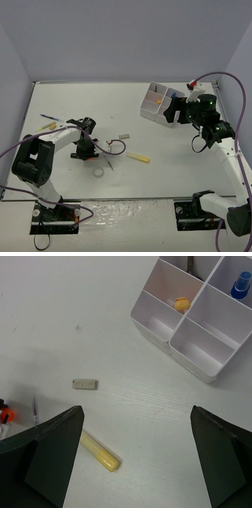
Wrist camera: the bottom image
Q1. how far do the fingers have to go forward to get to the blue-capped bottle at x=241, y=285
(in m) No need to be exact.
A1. 0.20

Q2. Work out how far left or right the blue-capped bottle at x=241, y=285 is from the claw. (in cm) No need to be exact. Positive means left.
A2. -14

